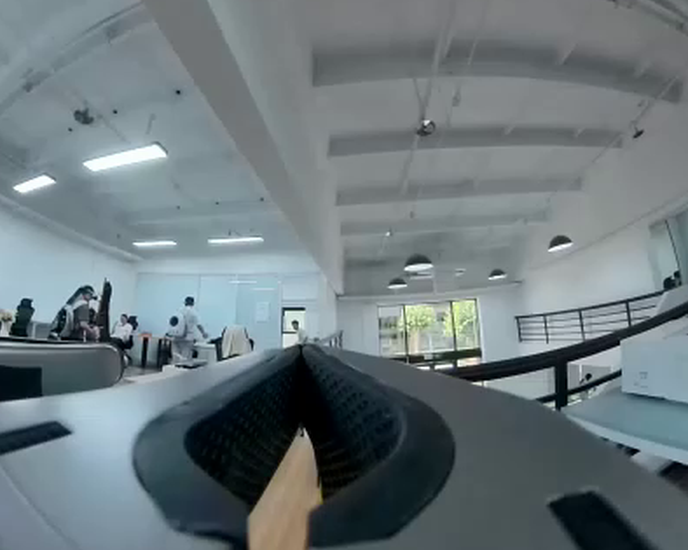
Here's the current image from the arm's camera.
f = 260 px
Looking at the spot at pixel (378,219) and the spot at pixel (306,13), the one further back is the spot at pixel (378,219).
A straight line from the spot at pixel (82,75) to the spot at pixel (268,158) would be 2.85 m long.
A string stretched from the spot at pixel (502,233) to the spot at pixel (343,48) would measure 6.13 m.
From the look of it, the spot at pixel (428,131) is 2.12 m from the camera.
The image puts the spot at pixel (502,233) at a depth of 6.37 m.
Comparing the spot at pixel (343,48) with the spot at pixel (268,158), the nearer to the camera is the spot at pixel (268,158).
